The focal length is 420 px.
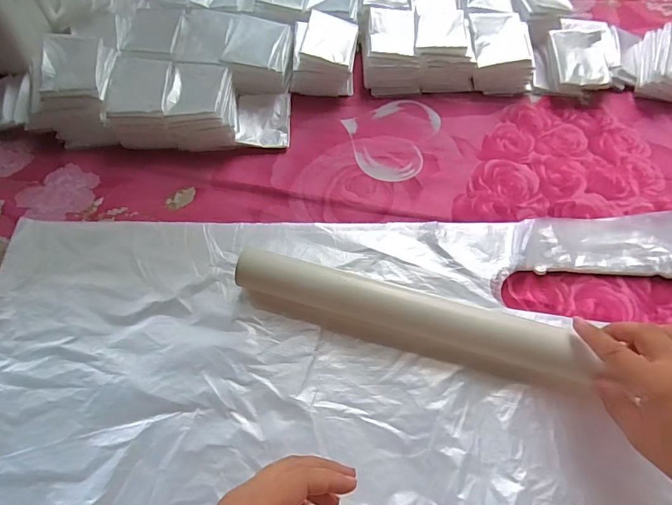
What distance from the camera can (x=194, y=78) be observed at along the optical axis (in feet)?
1.591

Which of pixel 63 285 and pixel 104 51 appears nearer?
pixel 63 285

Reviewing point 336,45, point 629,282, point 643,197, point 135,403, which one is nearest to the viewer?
point 135,403

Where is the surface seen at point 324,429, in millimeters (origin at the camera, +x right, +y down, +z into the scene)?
(-10, 146, 350)

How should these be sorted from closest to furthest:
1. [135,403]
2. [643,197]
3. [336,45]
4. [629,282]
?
1. [135,403]
2. [629,282]
3. [643,197]
4. [336,45]

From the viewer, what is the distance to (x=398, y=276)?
1.354 feet

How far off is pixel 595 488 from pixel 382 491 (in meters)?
0.163

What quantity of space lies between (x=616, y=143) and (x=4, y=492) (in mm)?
685

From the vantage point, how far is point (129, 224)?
439 millimetres

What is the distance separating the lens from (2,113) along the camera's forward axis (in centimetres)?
49.0

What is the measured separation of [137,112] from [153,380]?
286 millimetres

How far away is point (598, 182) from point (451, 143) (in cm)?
16.5

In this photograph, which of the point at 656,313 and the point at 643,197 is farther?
the point at 643,197

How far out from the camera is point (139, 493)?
12.92 inches

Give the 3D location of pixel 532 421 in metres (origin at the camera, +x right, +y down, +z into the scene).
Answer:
(0.161, 0.138, 0.348)

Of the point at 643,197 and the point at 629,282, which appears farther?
the point at 643,197

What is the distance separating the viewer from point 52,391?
362mm

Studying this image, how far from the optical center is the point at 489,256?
0.417 metres

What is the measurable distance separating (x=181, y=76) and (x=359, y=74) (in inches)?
8.71

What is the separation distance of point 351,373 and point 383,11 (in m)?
0.454

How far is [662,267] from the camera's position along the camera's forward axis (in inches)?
15.91

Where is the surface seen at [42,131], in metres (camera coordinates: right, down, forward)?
(-0.341, -0.141, 0.494)

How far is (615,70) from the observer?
1.707 feet
